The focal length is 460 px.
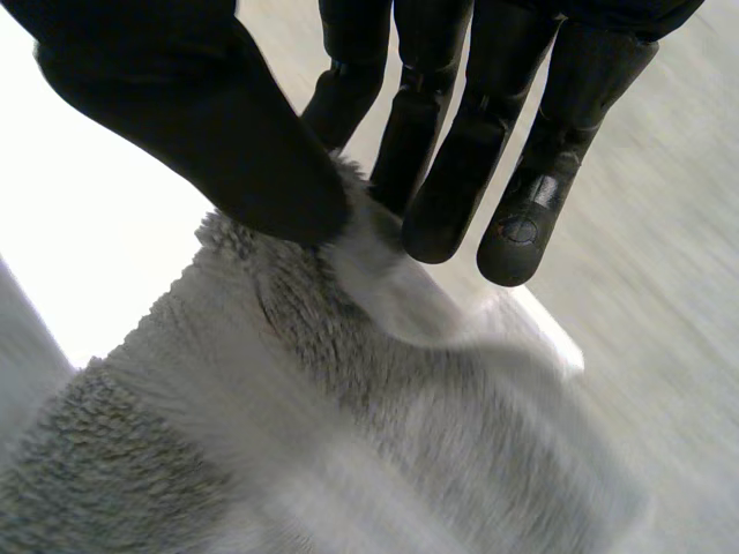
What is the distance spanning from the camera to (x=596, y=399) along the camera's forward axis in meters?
0.534

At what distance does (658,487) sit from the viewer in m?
0.512

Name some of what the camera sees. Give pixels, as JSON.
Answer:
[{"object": "towel", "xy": [290, 404]}]

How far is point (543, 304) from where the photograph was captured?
55.5 cm

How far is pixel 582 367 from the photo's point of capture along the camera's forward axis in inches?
21.24
